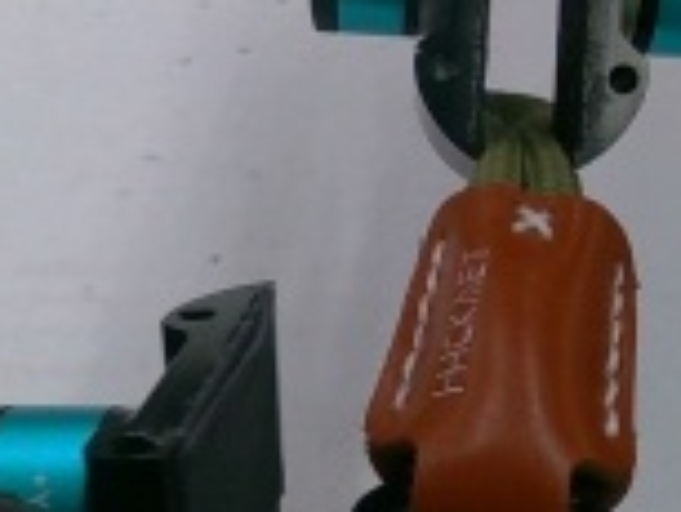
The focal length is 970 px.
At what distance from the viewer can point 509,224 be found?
0.314ft

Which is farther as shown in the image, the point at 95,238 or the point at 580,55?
the point at 95,238

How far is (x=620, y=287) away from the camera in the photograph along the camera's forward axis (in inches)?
3.62

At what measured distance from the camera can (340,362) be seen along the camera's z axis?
0.253 meters

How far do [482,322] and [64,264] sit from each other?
211mm

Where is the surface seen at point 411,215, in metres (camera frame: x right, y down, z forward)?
(0.021, -0.011, 0.281)

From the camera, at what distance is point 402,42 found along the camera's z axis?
325mm

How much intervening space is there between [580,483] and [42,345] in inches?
8.19

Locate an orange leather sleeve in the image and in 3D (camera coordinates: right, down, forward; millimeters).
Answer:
(514,362), at (15, 9, 84)

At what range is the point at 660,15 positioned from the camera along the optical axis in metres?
0.123

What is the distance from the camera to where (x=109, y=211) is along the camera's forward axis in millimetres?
289

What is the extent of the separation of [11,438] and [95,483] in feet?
0.038

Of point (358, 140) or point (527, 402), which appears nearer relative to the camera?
point (527, 402)

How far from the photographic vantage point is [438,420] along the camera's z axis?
0.268 ft

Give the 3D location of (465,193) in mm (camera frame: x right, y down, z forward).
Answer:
(13, -6, 102)

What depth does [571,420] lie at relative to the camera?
0.261 feet

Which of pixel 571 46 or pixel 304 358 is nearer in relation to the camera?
pixel 571 46

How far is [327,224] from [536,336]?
0.648ft
